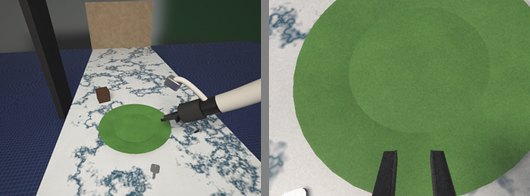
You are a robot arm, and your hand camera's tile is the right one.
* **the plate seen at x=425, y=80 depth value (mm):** 203
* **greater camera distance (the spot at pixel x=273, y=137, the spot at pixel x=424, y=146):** spot at pixel x=273, y=137
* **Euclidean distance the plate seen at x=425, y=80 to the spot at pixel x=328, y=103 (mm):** 101
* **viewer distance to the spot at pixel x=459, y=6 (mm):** 224
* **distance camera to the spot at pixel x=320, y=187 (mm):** 190
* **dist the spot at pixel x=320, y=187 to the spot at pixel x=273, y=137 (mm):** 77
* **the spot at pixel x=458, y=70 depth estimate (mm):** 200
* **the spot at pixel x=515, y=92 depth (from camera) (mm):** 175
